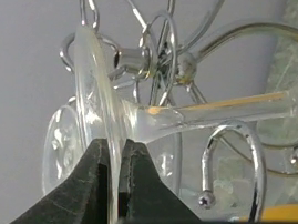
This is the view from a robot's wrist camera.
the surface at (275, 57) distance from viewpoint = 70.0 cm
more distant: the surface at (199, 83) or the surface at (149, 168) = the surface at (199, 83)
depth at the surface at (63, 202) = 9.1 cm
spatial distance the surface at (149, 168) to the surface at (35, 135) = 54.7 cm
